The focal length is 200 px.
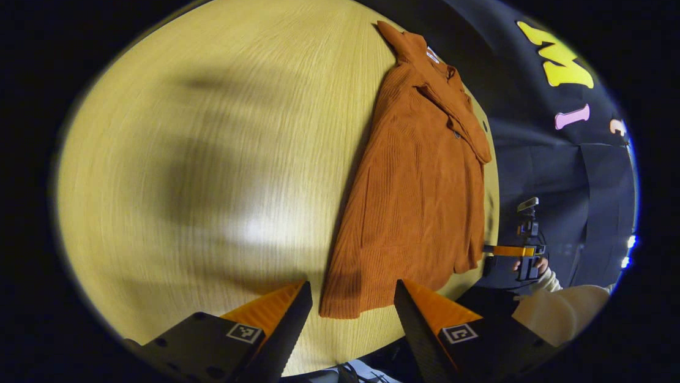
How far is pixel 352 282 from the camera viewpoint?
0.146m

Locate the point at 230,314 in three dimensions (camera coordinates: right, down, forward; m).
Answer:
(-0.061, 0.072, 0.072)

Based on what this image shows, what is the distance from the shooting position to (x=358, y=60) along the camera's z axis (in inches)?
7.29

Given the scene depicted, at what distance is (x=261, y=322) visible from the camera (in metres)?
0.070

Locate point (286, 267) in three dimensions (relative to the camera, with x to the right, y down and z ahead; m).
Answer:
(-0.039, 0.061, 0.127)

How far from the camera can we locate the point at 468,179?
0.295 metres

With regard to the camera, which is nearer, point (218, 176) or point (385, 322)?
point (218, 176)

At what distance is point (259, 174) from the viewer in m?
0.123

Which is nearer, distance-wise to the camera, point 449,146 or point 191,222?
point 191,222

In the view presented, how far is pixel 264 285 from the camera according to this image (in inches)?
4.58

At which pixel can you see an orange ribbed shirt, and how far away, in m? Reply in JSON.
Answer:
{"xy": [418, 183], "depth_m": 0.205}

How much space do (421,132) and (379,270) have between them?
0.190 meters

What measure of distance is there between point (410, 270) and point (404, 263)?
0.73 inches

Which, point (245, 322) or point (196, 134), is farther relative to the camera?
point (196, 134)

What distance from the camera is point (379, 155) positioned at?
0.172 m

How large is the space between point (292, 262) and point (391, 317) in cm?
16.1

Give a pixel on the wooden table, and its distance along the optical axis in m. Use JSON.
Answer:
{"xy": [210, 165], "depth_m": 0.105}

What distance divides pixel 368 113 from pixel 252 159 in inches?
4.84

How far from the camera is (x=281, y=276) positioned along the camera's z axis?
0.124 metres
